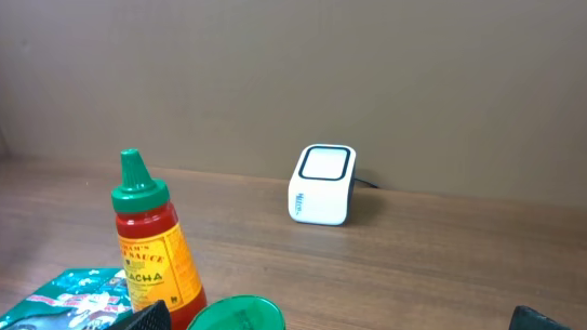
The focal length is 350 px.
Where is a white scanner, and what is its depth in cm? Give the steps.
Location: (322, 182)
Edge pixels: (290, 180), (353, 187)
Size in the image = √((353 - 290)² + (187 - 180)²) = 63 px
Physical size ≈ 9.4 cm
Distance = focal length × physical size / size in the image = 350 × 9.4 / 63 = 52.2 cm
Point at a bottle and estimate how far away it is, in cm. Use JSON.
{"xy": [161, 271], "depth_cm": 28.1}
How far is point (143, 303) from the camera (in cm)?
28.9
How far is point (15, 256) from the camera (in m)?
0.456
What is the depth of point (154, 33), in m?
0.638
